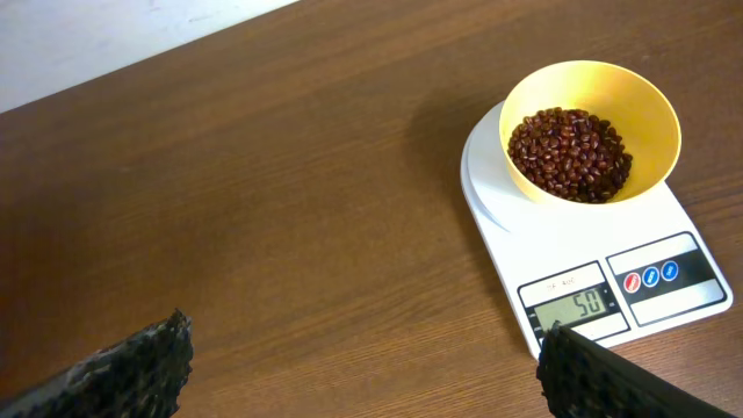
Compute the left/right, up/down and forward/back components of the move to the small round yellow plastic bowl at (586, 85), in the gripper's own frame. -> Right 17.1 cm, then up 3.0 cm, then forward 24.0 cm.
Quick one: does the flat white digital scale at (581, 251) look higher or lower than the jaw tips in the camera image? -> Higher.
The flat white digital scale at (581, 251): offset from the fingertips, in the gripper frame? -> Right 16.7 cm, then down 8.9 cm, then forward 18.3 cm.
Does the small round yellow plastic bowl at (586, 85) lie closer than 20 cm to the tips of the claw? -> Nope.
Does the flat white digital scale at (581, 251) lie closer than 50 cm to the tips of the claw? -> Yep.
